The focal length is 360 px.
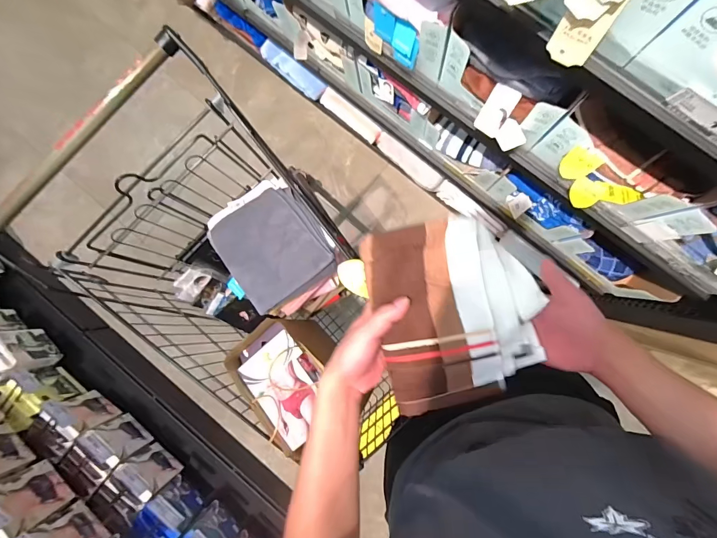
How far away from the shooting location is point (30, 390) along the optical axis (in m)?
1.062

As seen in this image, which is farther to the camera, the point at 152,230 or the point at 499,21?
the point at 152,230

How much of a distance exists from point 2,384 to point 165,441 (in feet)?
1.691

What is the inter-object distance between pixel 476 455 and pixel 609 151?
1.463 feet

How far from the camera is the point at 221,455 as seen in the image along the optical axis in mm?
1367

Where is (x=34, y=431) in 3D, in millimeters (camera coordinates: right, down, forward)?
(-956, 480, 1063)

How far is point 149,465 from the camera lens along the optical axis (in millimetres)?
1133

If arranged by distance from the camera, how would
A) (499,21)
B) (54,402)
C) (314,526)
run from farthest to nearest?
(54,402) > (499,21) > (314,526)

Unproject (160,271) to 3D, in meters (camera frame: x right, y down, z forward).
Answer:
(-0.427, 0.006, 0.777)

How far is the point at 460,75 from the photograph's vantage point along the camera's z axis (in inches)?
22.32

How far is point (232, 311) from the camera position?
882 millimetres

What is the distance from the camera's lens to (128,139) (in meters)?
1.394

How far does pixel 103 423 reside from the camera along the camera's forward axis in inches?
45.50

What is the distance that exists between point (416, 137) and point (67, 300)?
139.1 centimetres

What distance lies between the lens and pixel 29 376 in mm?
1061

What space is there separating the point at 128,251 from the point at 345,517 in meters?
0.589

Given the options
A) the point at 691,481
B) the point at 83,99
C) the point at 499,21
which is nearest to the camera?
the point at 691,481

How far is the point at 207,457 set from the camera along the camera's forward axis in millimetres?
1349

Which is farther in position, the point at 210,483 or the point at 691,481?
the point at 210,483

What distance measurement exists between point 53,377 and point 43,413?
182 mm

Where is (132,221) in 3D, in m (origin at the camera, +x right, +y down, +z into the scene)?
(-0.393, -0.083, 0.626)

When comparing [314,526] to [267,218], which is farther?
[267,218]

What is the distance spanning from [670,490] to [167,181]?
727 mm
